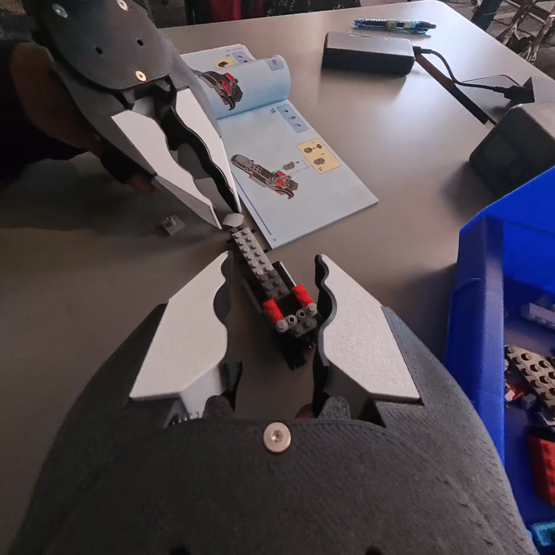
Checking: how far is the spot at pixel [501, 153] from my camera right now?

9.2 inches

From this vantage point, how far off is the spot at pixel [330, 322]?

3.4 inches

What's the distance from my viewpoint to the spot at pixel [349, 399]?

2.6 inches

Need the farther of the spot at pixel [207, 33] and the spot at pixel [6, 8] from the camera.

the spot at pixel [6, 8]

distance camera the spot at pixel [53, 342]

6.9 inches

Need depth of the spot at pixel [203, 148] from the camera.

7.8 inches

